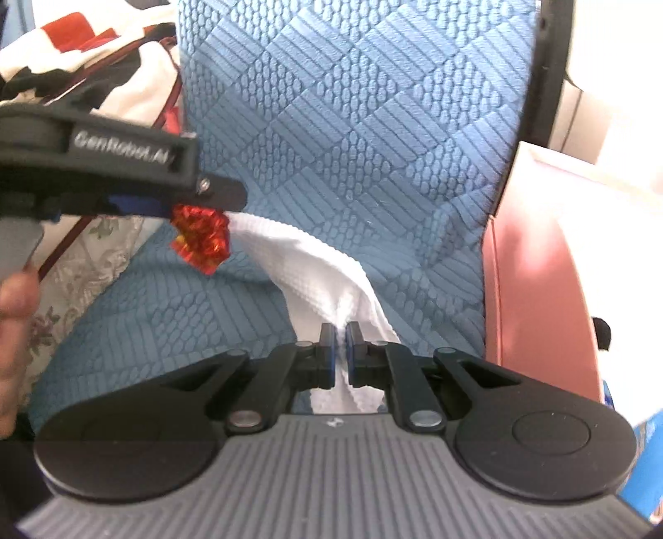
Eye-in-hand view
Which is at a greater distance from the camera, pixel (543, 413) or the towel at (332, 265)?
The towel at (332, 265)
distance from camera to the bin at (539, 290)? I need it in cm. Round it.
Around 15 centimeters
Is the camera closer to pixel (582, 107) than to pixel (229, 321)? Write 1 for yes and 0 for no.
0
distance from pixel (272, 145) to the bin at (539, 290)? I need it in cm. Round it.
Around 28 centimeters
